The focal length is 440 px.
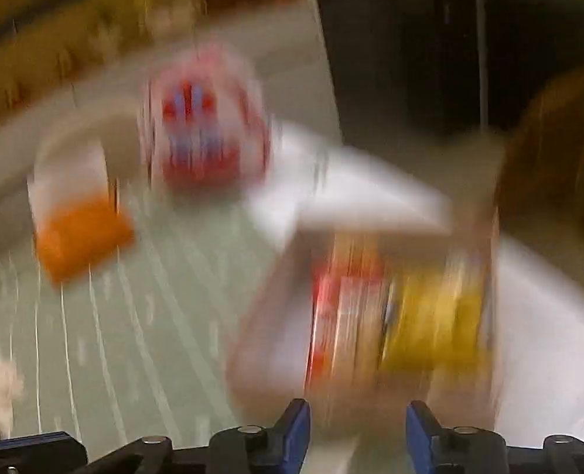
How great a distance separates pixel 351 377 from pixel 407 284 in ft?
0.31

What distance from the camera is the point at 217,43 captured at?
1.37 metres

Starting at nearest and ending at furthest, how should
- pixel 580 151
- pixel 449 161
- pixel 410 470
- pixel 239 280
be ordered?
pixel 410 470
pixel 239 280
pixel 580 151
pixel 449 161

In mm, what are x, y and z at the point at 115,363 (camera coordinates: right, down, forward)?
(-204, 133, 452)

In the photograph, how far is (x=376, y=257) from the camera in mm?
409

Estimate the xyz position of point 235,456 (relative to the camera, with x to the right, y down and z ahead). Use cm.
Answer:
(-1.3, 4.4, 8.1)

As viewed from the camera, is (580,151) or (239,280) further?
(580,151)

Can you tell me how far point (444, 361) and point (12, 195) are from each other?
57.75 inches

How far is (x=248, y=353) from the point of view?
1.167ft

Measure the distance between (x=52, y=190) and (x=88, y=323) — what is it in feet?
0.72

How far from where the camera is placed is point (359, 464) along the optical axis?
0.30m

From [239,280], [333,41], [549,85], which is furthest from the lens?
[333,41]

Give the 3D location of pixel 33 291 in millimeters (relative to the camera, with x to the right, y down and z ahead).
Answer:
(-434, 70, 632)

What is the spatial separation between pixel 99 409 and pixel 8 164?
3.935 feet

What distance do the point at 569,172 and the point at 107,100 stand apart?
51.40 inches

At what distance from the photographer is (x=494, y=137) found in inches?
92.66

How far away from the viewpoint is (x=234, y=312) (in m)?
0.47

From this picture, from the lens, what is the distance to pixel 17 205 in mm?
1282

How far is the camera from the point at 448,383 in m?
0.29

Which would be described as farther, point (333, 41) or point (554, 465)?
point (333, 41)

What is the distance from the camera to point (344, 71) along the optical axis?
2.99m

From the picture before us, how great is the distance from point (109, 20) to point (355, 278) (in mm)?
1508

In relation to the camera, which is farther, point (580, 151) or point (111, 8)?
point (111, 8)
